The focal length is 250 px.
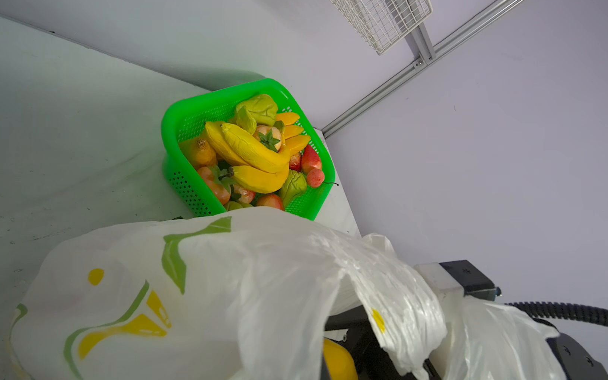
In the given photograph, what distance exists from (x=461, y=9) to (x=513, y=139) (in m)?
0.333

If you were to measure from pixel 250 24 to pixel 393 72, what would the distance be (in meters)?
0.498

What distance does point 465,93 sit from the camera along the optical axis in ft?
2.336

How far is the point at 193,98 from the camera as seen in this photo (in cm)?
35.6

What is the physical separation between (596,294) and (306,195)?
0.684 metres

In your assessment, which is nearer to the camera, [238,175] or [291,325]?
[291,325]

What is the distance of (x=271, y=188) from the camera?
456mm

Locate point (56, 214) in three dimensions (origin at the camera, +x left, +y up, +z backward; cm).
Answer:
(27.3, -2.6, -27.3)

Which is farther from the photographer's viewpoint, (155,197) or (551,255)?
(551,255)

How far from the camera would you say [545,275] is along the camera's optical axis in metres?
0.618

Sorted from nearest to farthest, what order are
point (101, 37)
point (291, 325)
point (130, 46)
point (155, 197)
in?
1. point (291, 325)
2. point (155, 197)
3. point (101, 37)
4. point (130, 46)

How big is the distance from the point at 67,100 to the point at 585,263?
102.2 centimetres

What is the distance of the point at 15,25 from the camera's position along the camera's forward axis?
12.45 inches

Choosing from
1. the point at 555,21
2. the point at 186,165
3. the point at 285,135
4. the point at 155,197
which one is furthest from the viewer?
the point at 555,21

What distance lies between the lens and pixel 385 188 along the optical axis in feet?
2.767

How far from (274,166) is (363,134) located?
1.747 feet

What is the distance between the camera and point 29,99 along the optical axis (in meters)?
0.297

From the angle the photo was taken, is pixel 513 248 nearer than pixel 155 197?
No

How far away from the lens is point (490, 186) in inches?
26.82

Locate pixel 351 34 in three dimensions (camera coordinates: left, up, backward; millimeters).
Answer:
(-110, 336, -585)

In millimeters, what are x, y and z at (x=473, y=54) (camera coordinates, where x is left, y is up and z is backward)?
(-466, 347, -701)

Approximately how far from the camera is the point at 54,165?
0.951 feet

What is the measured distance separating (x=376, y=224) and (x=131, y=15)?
2.583 feet
